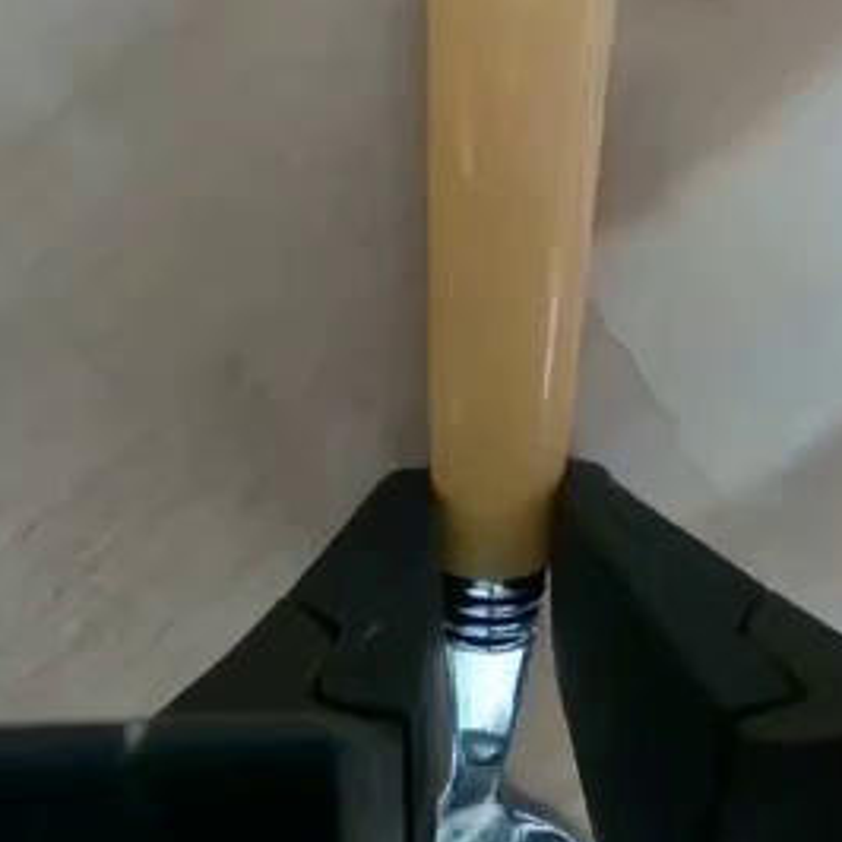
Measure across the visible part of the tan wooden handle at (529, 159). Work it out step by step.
Real size ≈ 1.3 cm
Opposite edges: (432, 159), (596, 159)
Size in pixels = 596 − 432 = 164 px
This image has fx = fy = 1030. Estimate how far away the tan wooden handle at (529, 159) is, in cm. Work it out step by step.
Distance = focal length × real size / size in pixels = 1030 × 1.3 / 164 = 8.2 cm
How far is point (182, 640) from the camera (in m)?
0.099
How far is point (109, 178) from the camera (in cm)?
8.5
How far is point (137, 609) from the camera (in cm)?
9.8
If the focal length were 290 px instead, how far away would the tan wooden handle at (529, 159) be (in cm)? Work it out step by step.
Distance = focal length × real size / size in pixels = 290 × 1.3 / 164 = 2.3 cm
